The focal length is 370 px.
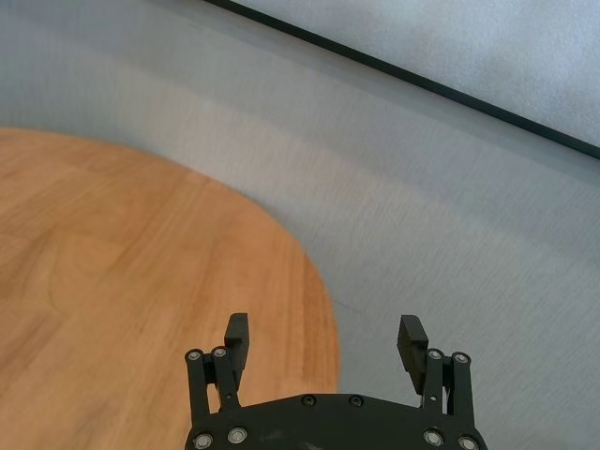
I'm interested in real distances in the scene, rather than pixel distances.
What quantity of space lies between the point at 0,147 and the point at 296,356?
0.455 meters

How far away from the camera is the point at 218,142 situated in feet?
1.864

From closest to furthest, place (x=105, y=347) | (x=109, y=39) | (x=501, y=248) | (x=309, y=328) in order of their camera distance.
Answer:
(x=105, y=347) < (x=309, y=328) < (x=501, y=248) < (x=109, y=39)

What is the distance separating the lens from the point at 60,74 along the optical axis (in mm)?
592

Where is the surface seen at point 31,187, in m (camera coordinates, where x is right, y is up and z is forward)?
(-0.307, 0.046, 0.418)

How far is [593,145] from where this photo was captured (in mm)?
425

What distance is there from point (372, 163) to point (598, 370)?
1.495 feet

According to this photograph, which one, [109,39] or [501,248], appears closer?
[501,248]

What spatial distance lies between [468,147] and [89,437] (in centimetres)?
48.8

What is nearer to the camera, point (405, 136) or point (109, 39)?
point (405, 136)

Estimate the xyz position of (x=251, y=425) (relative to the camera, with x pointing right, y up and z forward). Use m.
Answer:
(-0.014, -0.056, 0.104)

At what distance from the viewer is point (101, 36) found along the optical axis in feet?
1.801

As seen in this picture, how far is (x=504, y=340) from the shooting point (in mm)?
567

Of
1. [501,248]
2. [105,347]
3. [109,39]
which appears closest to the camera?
[105,347]

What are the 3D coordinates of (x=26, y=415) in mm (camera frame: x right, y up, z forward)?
(-167, -115, 224)

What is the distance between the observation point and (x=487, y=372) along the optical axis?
0.597 meters

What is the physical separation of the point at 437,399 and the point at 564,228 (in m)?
0.473

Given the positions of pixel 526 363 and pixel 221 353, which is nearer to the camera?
pixel 221 353

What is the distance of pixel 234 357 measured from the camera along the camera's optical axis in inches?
5.64

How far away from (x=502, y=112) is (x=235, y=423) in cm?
45.3

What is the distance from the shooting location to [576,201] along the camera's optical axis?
1.523ft

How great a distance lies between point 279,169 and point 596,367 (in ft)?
1.814

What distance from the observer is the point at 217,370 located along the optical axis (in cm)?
13.3
